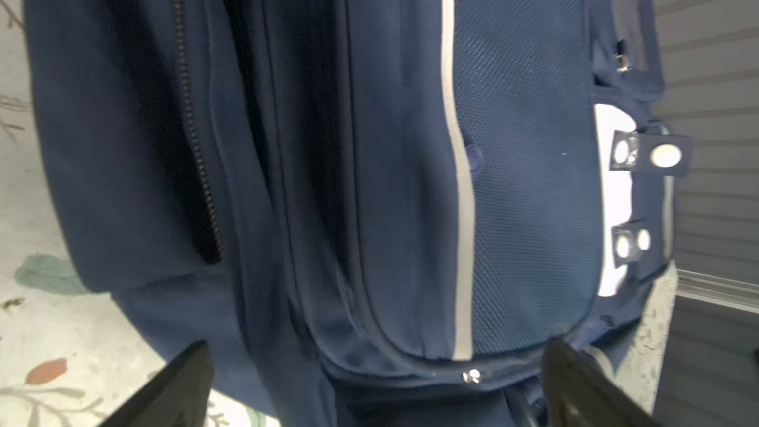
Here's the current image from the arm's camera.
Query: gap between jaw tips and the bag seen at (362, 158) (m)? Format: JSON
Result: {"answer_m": 0.058}
